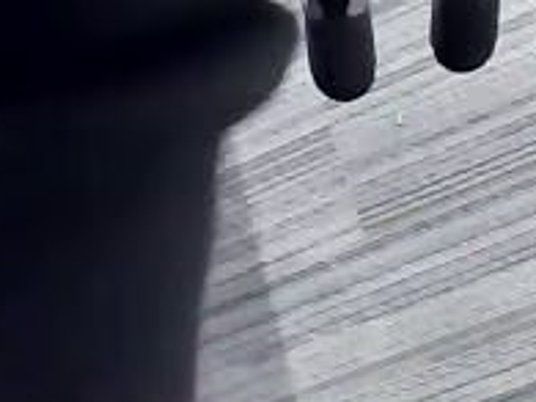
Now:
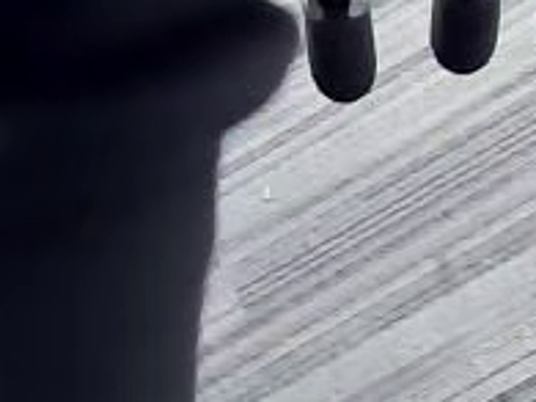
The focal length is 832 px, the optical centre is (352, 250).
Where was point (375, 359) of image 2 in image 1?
[489, 299]
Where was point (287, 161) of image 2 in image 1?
[424, 89]
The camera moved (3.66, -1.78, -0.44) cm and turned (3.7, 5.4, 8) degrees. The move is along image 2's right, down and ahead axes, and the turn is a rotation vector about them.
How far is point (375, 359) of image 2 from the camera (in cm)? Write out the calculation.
Match in image 1: (489, 299)
Lens distortion: small
Without the rotation = (489, 299) rotated by (-3.7, -5.4, -8) degrees = (419, 338)
Shift in x = 419 - 375 = 44 px
Pixels from centre = 419 - 352 = 67 px
Depth = (focal length · move right - pixels from centre · move ahead) / shift = (832 · 3.66 - 67 · (-0.44)) / 44 = (3045.12 - (-29.48)) / 44 = 3074.6 / 44 = 69.9 cm
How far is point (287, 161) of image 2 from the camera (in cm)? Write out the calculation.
Match in image 1: (424, 89)
Lens distortion: small
Without the rotation = (424, 89) rotated by (-3.7, -5.4, -8) degrees = (326, 141)
Shift in x = 326 - 287 = 39 px
Pixels from centre = 326 - 352 = -26 px
Depth = (focal length · move right - pixels from centre · move ahead) / shift = (832 · 3.66 - (-26) · (-0.44)) / 39 = (3045.12 - 11.44) / 39 = 3033.68 / 39 = 77.8 cm
